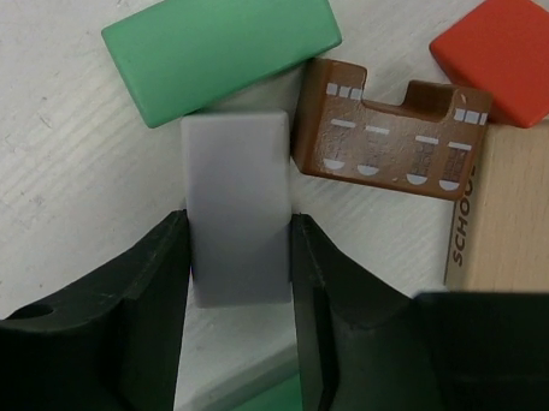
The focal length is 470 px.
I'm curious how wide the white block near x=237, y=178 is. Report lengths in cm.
Roughly 3.0 centimeters.
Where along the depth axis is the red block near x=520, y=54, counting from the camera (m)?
Roughly 0.131 meters.
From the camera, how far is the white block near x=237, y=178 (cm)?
Roughly 13.6 centimeters.
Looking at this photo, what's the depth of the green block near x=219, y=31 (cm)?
Roughly 12.7 centimeters.
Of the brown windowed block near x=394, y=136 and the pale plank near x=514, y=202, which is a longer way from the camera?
The pale plank.
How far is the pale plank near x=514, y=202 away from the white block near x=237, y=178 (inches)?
Roughly 3.5 inches.
